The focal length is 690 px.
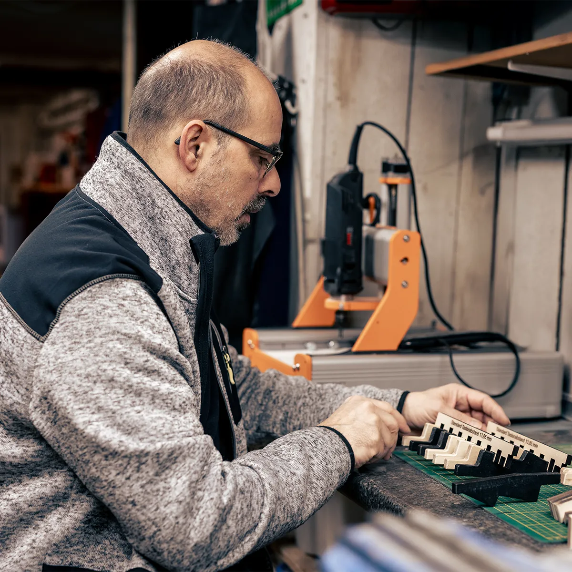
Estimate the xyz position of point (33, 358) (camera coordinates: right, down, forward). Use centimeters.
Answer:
(-32, 9, 89)

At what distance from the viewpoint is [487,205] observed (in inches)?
81.7

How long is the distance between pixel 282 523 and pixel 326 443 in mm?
150

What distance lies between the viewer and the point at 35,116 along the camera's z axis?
9344 millimetres

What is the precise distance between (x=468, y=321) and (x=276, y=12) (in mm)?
1214

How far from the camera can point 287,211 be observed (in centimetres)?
215

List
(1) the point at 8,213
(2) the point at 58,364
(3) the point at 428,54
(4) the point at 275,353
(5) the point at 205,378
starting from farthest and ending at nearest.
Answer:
(1) the point at 8,213
(3) the point at 428,54
(4) the point at 275,353
(5) the point at 205,378
(2) the point at 58,364

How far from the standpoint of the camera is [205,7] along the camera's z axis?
2.42 meters

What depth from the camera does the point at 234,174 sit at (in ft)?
3.75

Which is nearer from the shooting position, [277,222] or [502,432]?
[502,432]

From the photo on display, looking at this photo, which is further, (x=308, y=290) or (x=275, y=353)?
(x=308, y=290)

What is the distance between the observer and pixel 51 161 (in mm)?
7625

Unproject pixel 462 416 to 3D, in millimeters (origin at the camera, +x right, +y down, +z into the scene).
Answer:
(324, 240, 1272)

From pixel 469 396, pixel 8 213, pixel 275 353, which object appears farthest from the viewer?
pixel 8 213

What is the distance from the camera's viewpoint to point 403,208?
1750 millimetres

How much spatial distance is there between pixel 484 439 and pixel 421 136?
1161mm

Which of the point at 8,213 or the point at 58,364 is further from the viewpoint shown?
the point at 8,213

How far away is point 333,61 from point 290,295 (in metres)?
0.74

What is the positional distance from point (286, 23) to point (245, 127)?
4.23 feet

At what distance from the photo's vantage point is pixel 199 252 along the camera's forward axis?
3.50 ft

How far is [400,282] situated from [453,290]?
0.55m

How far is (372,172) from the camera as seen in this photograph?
2027 mm

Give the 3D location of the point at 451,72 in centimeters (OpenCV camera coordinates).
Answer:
(42, -54, 175)
